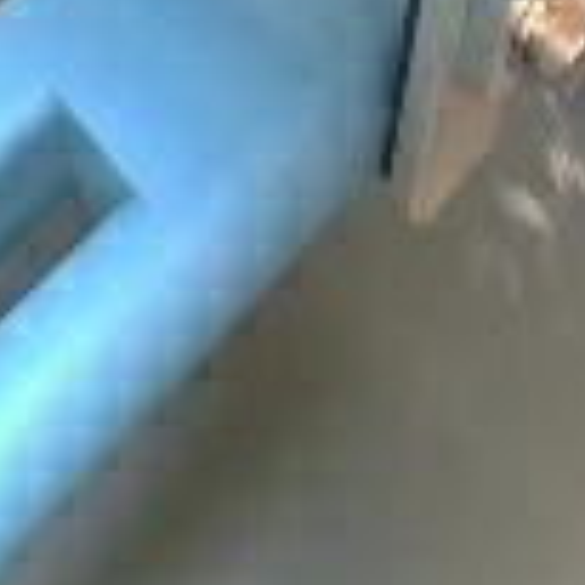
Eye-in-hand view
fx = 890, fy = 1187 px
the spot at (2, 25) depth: 13.6 cm
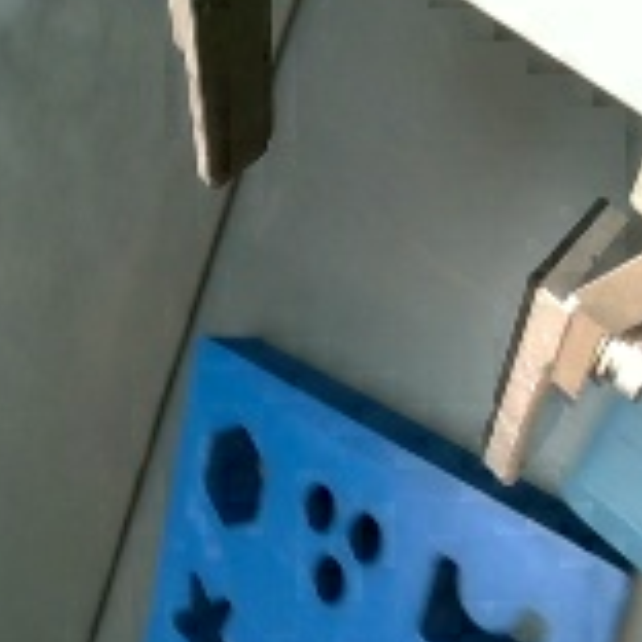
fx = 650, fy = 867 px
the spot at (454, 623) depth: 30.2 cm
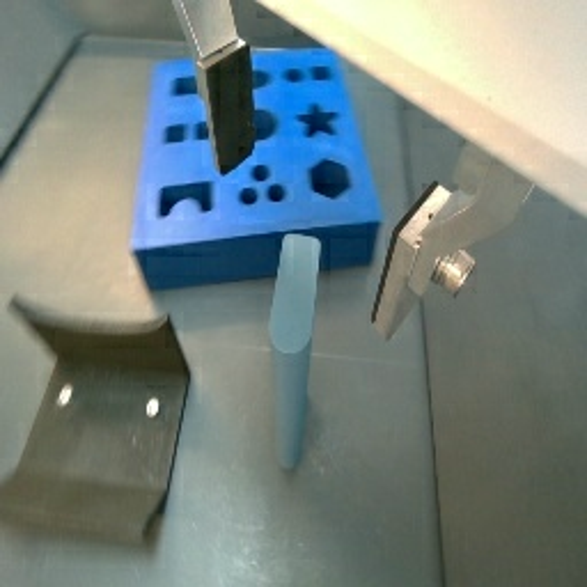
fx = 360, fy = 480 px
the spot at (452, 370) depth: 29.3 cm
